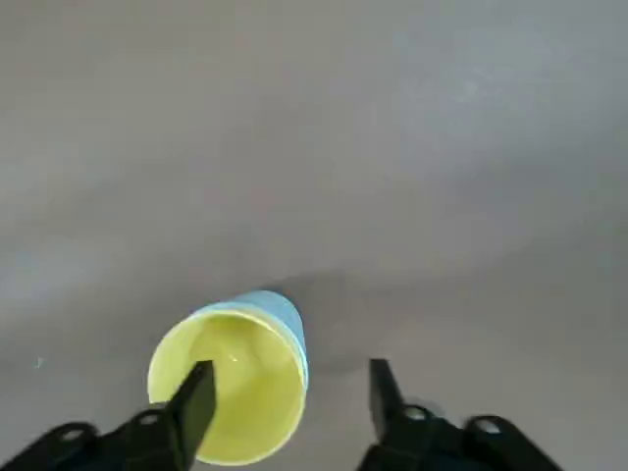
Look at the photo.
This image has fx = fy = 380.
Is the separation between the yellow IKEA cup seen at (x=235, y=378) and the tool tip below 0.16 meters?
yes

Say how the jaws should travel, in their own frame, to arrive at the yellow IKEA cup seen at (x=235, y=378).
0.039 meters left, 0.036 meters down, 0.064 meters forward

